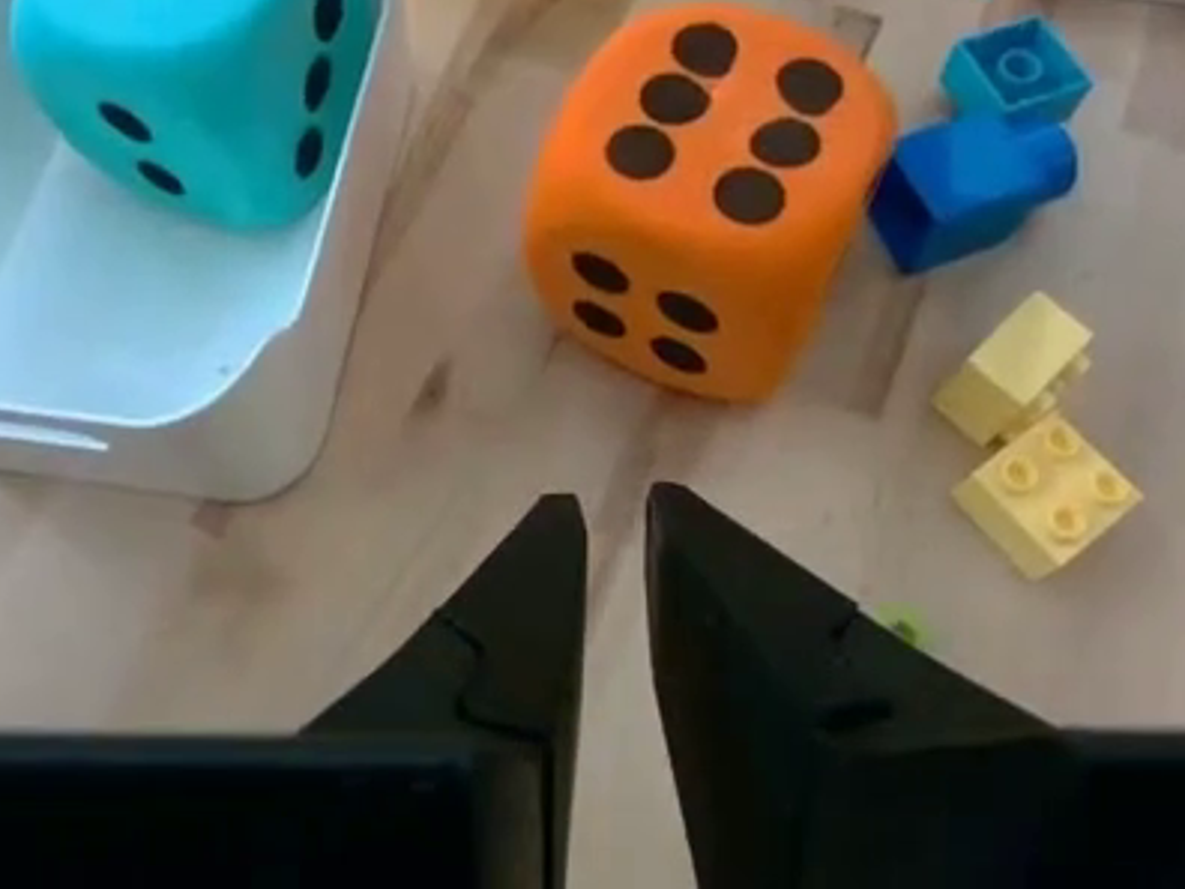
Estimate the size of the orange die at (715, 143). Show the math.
Actual size ≈ 10.5 cm
Edge pixels: (624, 370), (769, 12)
Size in the image = sqrt((769 - 624)^2 + (370 - 12)^2) = 386 px
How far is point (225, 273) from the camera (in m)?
0.32
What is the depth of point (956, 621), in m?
0.26
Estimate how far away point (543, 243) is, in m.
0.25
